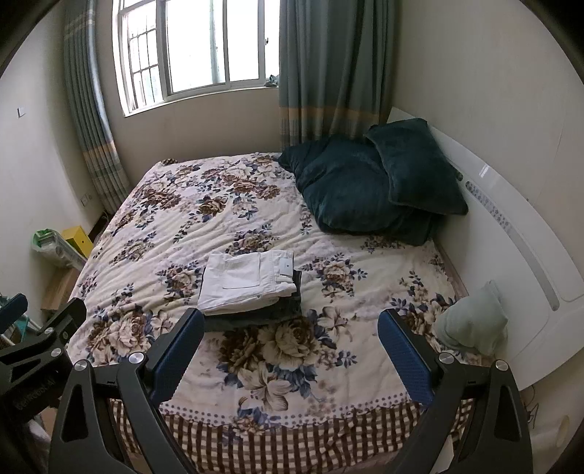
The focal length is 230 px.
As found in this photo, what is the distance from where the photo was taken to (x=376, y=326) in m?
0.701

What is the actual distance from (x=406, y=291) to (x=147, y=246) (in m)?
1.188

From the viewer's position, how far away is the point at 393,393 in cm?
53.2

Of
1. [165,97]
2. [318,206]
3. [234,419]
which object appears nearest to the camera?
[234,419]

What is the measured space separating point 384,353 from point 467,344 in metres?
0.340

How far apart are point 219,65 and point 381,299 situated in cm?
208.8

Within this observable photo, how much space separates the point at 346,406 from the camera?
0.520m

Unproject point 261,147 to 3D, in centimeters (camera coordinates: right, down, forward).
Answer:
(-25.2, -89.1, 185.9)

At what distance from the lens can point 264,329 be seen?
27.56 inches

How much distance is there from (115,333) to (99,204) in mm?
2100

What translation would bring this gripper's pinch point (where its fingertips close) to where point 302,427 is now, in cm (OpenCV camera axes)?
(3.2, 46.6, 34.9)

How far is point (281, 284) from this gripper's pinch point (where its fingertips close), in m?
0.517

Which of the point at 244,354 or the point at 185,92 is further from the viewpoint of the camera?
the point at 185,92

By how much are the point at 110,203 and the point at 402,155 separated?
2735mm

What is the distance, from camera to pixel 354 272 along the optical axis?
0.866 meters

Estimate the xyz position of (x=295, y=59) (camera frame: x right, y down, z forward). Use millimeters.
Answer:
(42, -1381, 1225)

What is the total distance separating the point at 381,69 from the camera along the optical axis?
123.3 centimetres

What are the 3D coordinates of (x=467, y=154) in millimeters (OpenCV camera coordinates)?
(879, -460, 786)

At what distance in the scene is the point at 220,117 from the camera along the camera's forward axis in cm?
164.5

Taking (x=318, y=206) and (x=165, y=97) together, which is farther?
(x=165, y=97)

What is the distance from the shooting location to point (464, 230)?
84.1 centimetres

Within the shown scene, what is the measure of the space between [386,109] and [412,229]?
1218mm

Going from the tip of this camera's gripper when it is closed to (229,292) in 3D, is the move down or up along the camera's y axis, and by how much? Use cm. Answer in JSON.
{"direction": "down", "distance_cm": 9.9}

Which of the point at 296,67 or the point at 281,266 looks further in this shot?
the point at 296,67

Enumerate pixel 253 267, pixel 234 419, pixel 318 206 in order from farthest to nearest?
pixel 318 206, pixel 253 267, pixel 234 419

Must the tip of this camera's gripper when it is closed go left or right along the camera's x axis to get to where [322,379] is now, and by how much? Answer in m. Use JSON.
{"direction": "right", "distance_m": 0.095}

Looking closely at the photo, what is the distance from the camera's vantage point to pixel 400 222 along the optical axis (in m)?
0.921
